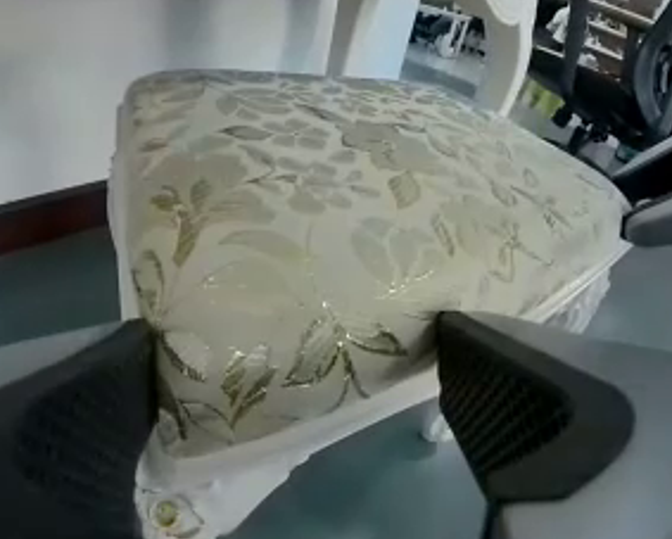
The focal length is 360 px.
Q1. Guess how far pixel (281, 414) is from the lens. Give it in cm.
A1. 9.5 centimetres

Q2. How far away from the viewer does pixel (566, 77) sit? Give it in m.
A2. 0.938 metres

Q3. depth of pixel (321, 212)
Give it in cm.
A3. 10.7 centimetres

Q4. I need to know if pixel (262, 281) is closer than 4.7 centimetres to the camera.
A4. No

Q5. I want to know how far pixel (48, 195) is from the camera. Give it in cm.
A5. 48.5 centimetres

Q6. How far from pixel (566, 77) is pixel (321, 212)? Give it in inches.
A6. 49.2 inches

